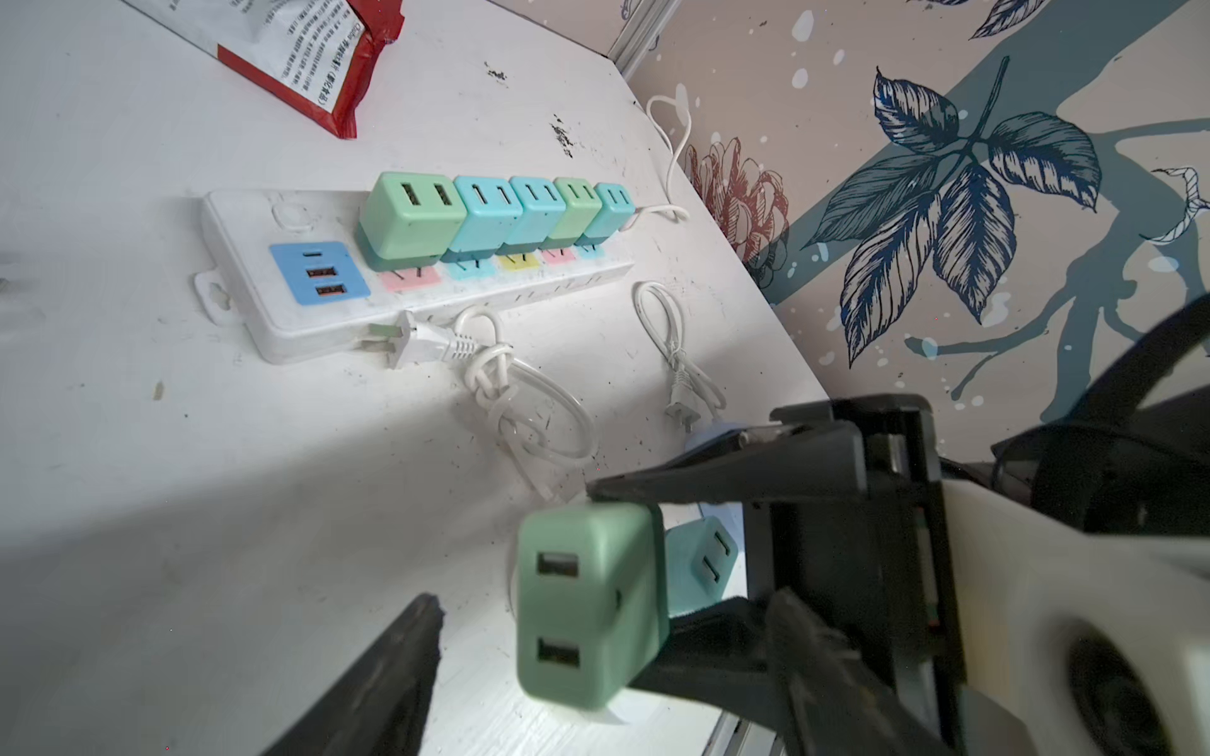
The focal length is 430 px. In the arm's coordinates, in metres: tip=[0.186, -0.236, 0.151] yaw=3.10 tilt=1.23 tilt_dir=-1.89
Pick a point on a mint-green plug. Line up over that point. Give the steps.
Mint-green plug: at (588, 601)
Where the gripper would land: (571, 622)
Error right in the picture ~ 0.003 m
Error up in the picture ~ 0.004 m
Picture right, in the arm's axes = (cos(yaw), sin(yaw)) = (cos(3.10), sin(3.10)) = (-0.999, 0.042)
Picture up, in the arm's axes = (-sin(yaw), cos(yaw)) = (-0.042, -0.999)
Move = error right * picture right + error up * picture up = 0.003 * (-0.999, 0.042) + 0.004 * (-0.042, -0.999) = (-0.003, -0.004) m
New position = tip + move = (0.186, -0.236) + (-0.003, -0.004) = (0.183, -0.240) m
Distance to move = sqrt((-0.003)**2 + (-0.004)**2) = 0.005 m
Lined up before the move (within 0.02 m)? 0.005 < 0.02, so yes
